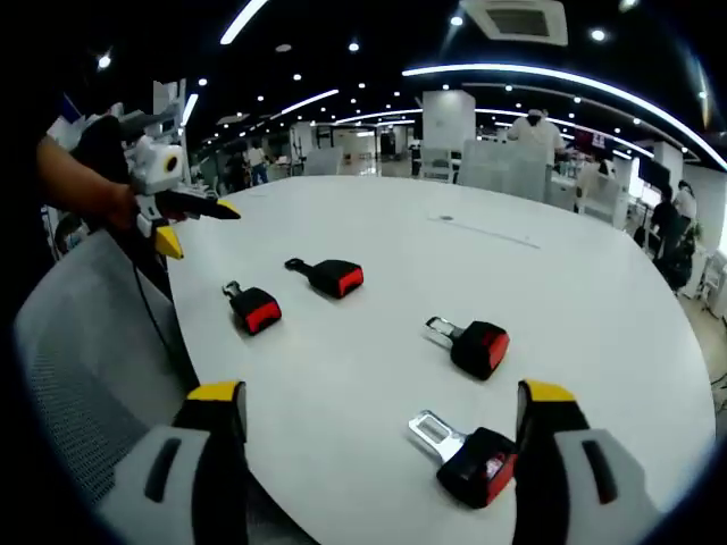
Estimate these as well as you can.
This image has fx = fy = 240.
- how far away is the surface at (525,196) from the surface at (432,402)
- 1081 millimeters
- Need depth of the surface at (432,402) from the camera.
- 177 millimeters
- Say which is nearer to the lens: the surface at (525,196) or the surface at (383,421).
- the surface at (383,421)
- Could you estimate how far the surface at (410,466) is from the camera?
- 130 millimeters
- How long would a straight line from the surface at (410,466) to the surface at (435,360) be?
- 108 millimeters
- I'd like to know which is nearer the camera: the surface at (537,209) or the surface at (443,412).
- the surface at (443,412)
